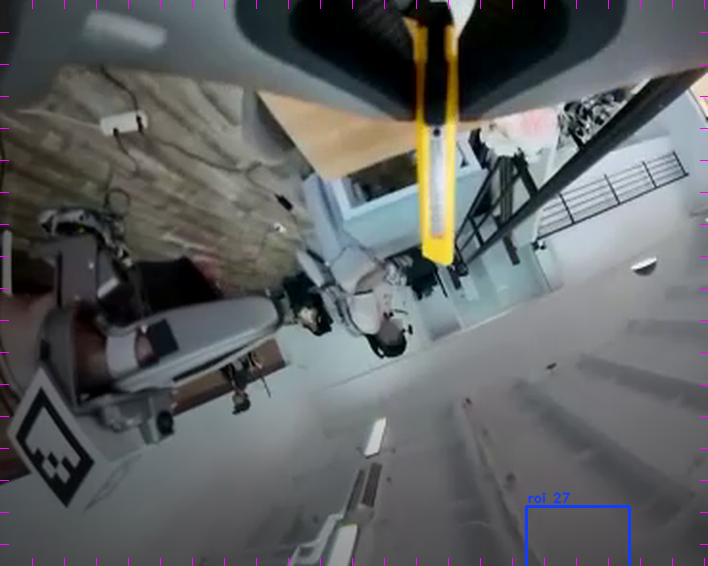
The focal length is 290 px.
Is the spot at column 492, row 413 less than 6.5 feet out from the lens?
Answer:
No.
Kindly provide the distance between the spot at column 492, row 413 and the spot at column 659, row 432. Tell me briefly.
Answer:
Just about 9.3 feet.
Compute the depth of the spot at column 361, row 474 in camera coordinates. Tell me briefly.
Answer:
10.2 feet from the camera.
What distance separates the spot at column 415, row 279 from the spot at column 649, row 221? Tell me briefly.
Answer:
Somewhere around 20.0 feet.
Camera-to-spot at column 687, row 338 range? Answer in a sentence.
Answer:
I'd estimate 9.3 feet.
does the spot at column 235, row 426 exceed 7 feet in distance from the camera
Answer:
Yes.
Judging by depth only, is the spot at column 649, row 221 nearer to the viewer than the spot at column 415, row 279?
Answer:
No.
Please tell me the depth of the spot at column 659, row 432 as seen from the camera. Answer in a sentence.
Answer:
The spot at column 659, row 432 sits about 6.4 feet away.
